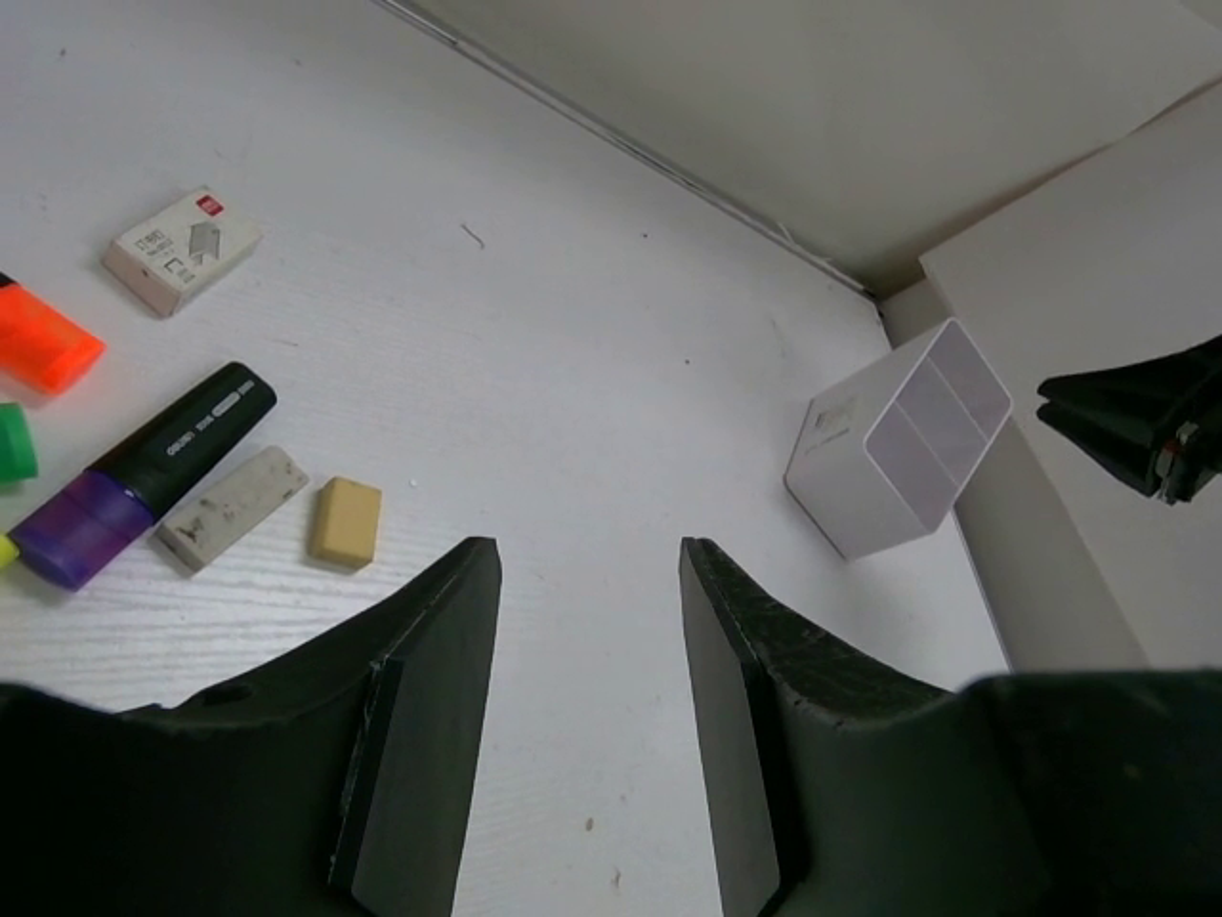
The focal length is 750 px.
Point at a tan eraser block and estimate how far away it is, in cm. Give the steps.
Location: (350, 507)
Endpoints: (338, 565), (357, 483)
Size in pixels = √((357 − 338)² + (565 − 483)²) = 84 px
Physical size ≈ 3.5 cm
Distance from the camera = focal length × physical size / size in pixels = 750 × 3.5 / 84 = 31.2 cm
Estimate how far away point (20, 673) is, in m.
0.22
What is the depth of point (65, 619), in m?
0.23
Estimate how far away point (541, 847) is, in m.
0.31
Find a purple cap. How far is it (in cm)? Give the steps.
Location: (96, 516)
Endpoints: (51, 497), (108, 562)
Size in pixels = √((108 − 51)² + (562 − 497)²) = 86 px
Physical size ≈ 2.6 cm
Distance from the camera = focal length × physical size / size in pixels = 750 × 2.6 / 86 = 22.7 cm
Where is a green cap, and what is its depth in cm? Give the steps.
Location: (20, 459)
Endpoints: (19, 407), (19, 480)
Size in pixels = 480 − 407 = 73 px
Physical size ≈ 2.3 cm
Distance from the camera = focal length × physical size / size in pixels = 750 × 2.3 / 73 = 23.6 cm
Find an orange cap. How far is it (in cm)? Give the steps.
Location: (48, 352)
Endpoints: (10, 374), (54, 309)
Size in pixels = √((54 − 10)² + (374 − 309)²) = 78 px
Physical size ≈ 2.6 cm
Distance from the camera = focal length × physical size / size in pixels = 750 × 2.6 / 78 = 25.0 cm
